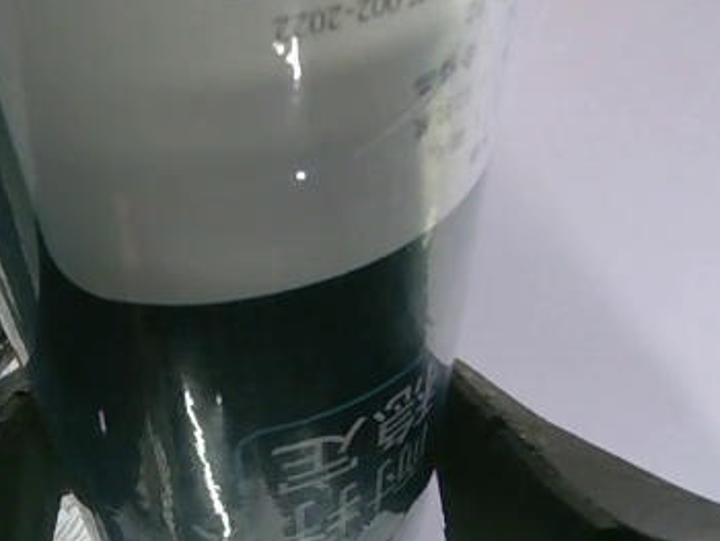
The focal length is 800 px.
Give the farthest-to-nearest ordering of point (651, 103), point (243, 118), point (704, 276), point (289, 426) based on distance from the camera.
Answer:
1. point (704, 276)
2. point (651, 103)
3. point (289, 426)
4. point (243, 118)

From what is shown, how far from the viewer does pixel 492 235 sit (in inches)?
36.11

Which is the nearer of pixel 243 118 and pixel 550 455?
pixel 243 118

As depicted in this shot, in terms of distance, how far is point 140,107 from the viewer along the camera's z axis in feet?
0.211

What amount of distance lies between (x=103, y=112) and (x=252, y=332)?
0.029m

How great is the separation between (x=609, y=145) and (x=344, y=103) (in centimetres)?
73.9

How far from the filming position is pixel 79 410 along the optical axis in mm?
96

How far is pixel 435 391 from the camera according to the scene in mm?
114

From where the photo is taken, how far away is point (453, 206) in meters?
0.091

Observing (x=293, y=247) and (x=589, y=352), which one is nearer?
(x=293, y=247)

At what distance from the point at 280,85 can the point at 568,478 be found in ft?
0.177

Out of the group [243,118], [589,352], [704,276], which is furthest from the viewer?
[589,352]

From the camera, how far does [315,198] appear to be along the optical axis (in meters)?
0.075

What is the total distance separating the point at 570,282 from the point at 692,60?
0.939 ft

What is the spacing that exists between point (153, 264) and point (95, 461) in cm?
4.1

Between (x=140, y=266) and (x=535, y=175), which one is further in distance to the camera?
(x=535, y=175)

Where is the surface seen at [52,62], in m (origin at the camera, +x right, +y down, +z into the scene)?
(-0.025, -0.017, 0.062)

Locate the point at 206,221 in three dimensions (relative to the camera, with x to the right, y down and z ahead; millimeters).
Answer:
(-14, -5, 73)

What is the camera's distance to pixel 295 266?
0.260ft

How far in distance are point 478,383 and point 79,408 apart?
0.061 m

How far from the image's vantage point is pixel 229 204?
7.2 cm

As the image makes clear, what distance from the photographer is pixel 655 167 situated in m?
0.756

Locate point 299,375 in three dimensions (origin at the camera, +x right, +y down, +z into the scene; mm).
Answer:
(-7, 12, 90)
